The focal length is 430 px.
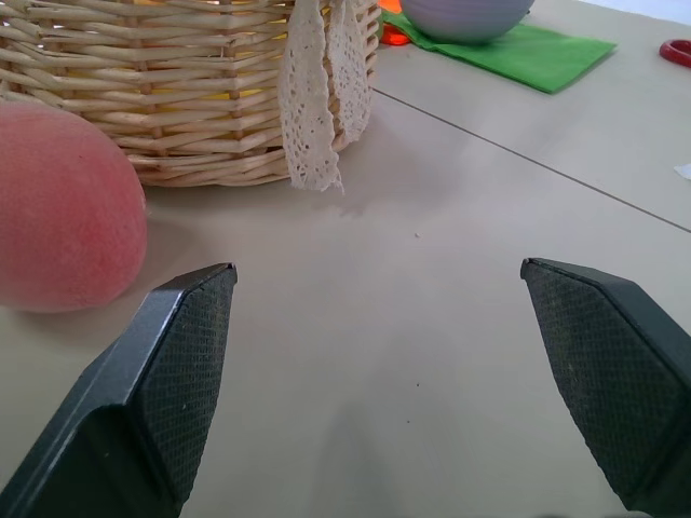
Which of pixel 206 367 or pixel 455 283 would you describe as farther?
pixel 455 283

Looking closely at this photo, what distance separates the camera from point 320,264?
184 mm

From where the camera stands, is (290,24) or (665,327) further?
(290,24)

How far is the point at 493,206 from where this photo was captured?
0.222m

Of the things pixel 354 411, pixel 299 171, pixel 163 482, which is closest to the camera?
pixel 163 482

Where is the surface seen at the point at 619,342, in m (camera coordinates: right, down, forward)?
(0.045, 0.014, 0.068)

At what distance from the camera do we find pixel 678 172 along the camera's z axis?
254 mm

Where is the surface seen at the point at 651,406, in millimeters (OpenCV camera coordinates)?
(46, 22, 62)

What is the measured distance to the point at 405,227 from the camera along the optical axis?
0.675 ft

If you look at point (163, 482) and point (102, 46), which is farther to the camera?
point (102, 46)

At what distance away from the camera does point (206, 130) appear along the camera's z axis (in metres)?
0.185

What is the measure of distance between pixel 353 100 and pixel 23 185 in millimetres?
151

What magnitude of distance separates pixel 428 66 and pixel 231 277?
1.098 feet

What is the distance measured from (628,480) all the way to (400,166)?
202 mm

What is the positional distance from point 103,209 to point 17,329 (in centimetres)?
5.4

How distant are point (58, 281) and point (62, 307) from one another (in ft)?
0.043

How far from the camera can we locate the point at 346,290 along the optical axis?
17.3 cm

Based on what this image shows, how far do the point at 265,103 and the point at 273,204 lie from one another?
49 mm

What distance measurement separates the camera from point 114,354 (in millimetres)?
63

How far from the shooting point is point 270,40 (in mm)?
175

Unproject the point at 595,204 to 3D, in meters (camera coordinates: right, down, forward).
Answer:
(0.139, -0.029, 0.229)

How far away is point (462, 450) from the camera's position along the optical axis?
125mm

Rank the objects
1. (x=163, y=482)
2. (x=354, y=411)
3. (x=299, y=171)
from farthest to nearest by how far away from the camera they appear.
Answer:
(x=299, y=171), (x=354, y=411), (x=163, y=482)
